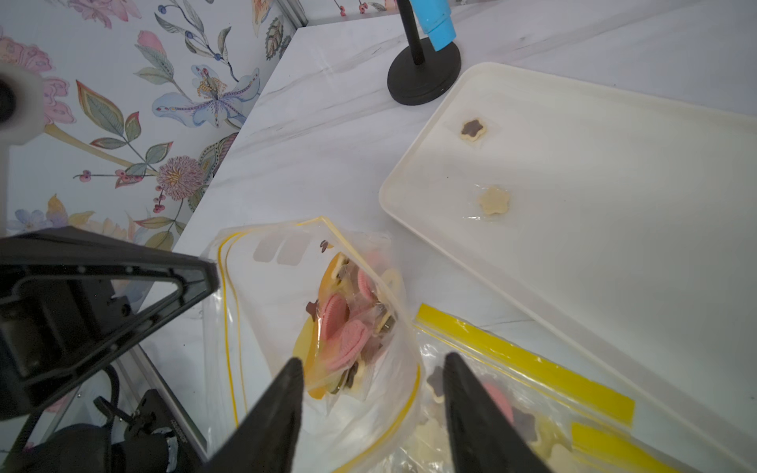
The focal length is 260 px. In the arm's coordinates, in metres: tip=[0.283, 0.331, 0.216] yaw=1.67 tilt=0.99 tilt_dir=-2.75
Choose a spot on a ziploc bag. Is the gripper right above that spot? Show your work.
Ziploc bag: at (571, 418)
Spot straight below the gripper: (454, 372)
Offset right in the image ≈ 0.087 m
Offset up in the image ≈ -0.030 m
Image right, in the arm's axes = (cos(yaw), sin(yaw)) = (cos(1.67), sin(1.67)) = (-0.099, 0.995)
Image up, in the arm's axes = (-sin(yaw), cos(yaw)) = (-0.995, -0.099)
Move = offset right · image right + offset up · image up = 0.087 · (-0.099, 0.995) + (-0.030) · (-0.995, -0.099) = (0.021, 0.090) m
Target = tip + move = (0.283, 0.331) + (0.021, 0.090) = (0.304, 0.421) m
Length of the move = √(0.021² + 0.090²) = 0.092 m
Lined up (within 0.02 m)? 0.092 ≥ 0.02, so no
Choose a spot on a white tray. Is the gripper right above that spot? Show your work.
White tray: at (619, 250)
Spot straight below the gripper: (454, 372)
Offset right in the image ≈ 0.154 m
Offset up in the image ≈ 0.090 m
Image right, in the arm's axes = (cos(yaw), sin(yaw)) = (cos(1.67), sin(1.67)) = (-0.099, 0.995)
Image up, in the arm's axes = (-sin(yaw), cos(yaw)) = (-0.995, -0.099)
Move = offset right · image right + offset up · image up = 0.154 · (-0.099, 0.995) + 0.090 · (-0.995, -0.099) = (-0.105, 0.144) m
Target = tip + move = (0.283, 0.331) + (-0.105, 0.144) = (0.178, 0.475) m
Length of the move = √((-0.105)² + 0.144²) = 0.178 m
Lined up (within 0.02 m)? 0.178 ≥ 0.02, so no
